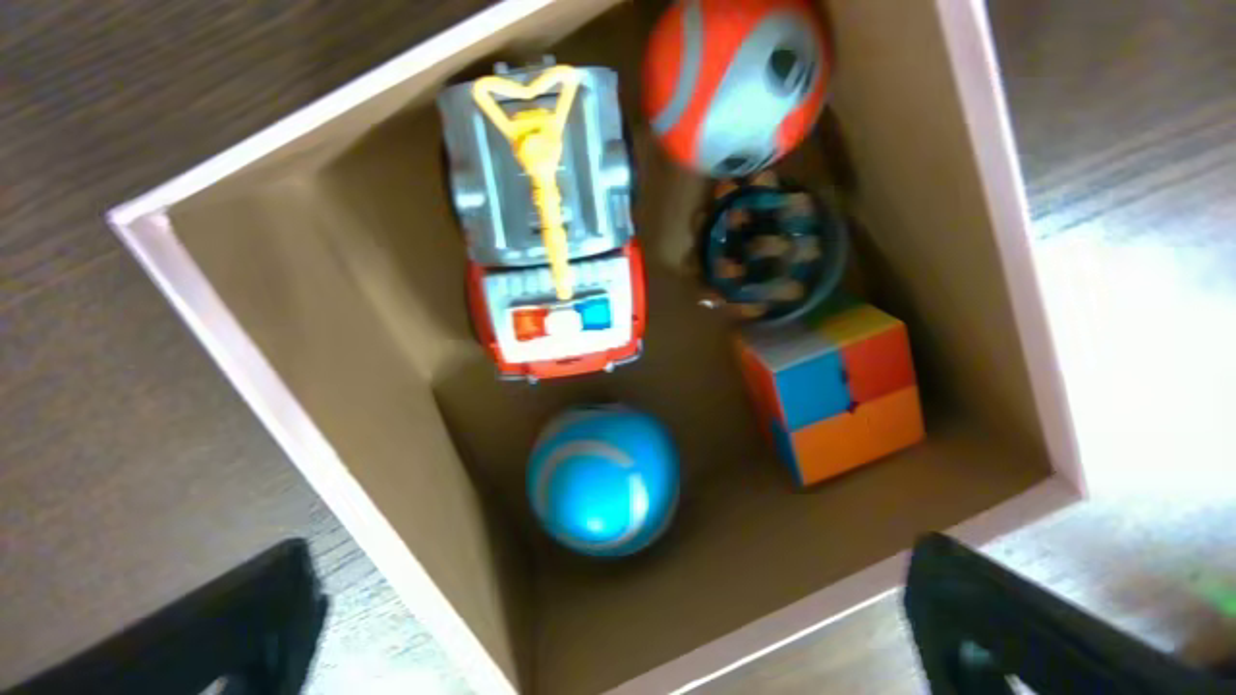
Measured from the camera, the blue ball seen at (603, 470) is 22.5 cm away.
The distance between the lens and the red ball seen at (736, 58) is 17.7 cm.
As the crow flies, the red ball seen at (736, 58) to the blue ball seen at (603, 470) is 14.0 cm.
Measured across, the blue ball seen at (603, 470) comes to 5.7 cm.
